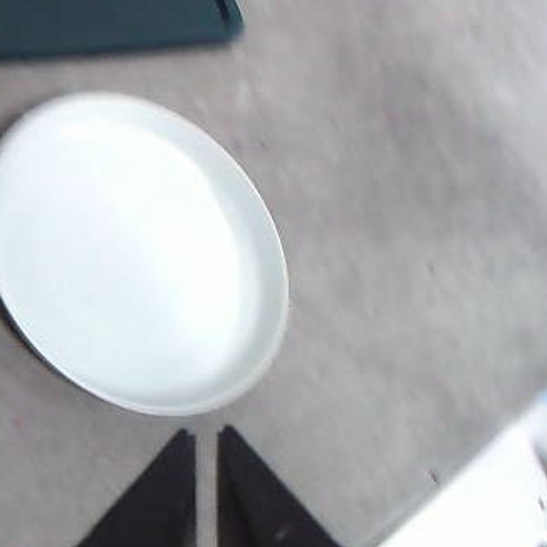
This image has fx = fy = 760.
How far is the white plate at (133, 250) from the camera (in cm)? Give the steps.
Actual size: about 18.6 cm
Edge pixels: (37, 109), (230, 399)
Size in pixels = sqrt((230 - 37)^2 + (399 - 109)^2) = 348 px
Distance = focal length * actual size / size in pixels = 760 * 18.6 / 348 = 40.6 cm
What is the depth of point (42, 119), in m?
0.408
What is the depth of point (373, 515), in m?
0.449
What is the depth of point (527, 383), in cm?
59.0
